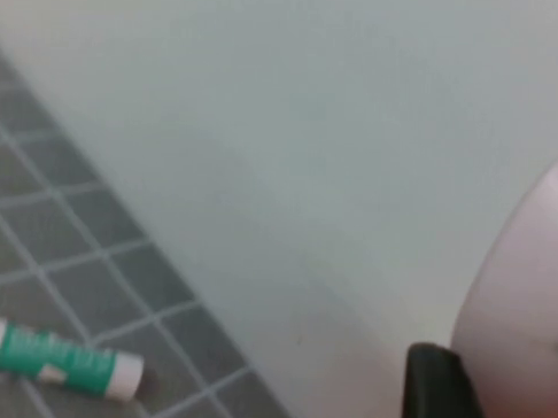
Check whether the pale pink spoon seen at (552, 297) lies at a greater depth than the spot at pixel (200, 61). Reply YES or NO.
NO.
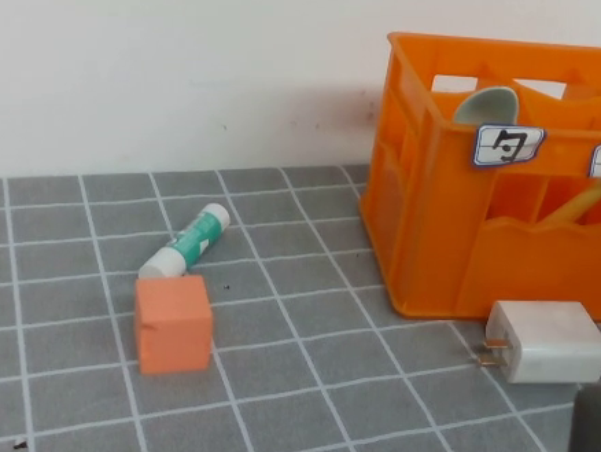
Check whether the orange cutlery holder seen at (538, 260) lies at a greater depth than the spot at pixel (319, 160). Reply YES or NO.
NO.
